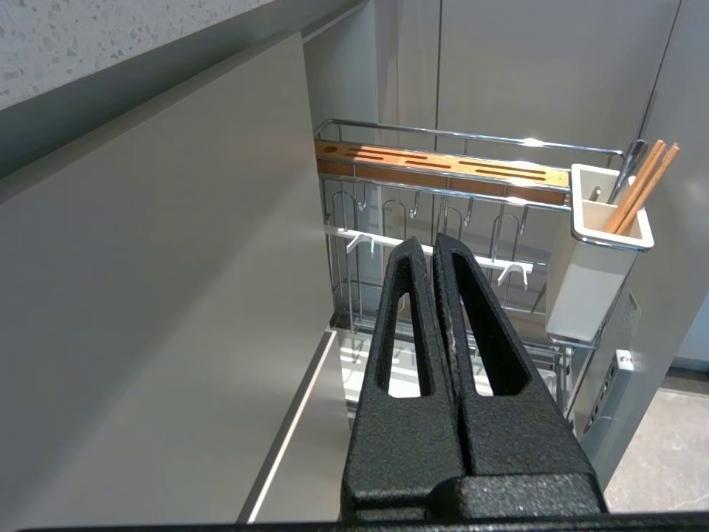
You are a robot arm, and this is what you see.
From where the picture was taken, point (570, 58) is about 69cm away.
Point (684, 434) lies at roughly 91cm from the camera.
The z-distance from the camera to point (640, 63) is 66cm.
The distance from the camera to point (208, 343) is 33cm.
